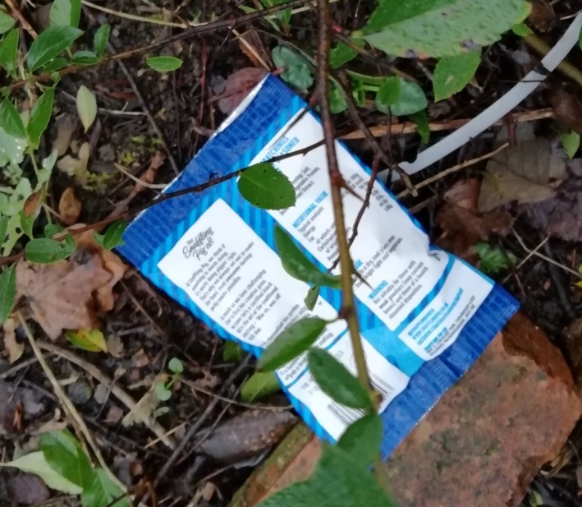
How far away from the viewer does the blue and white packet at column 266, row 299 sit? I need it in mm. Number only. 482
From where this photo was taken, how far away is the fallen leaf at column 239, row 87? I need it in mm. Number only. 490
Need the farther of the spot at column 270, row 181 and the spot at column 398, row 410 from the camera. spot at column 398, row 410
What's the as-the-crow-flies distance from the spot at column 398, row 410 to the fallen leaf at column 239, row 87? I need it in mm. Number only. 195
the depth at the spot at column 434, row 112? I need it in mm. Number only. 487
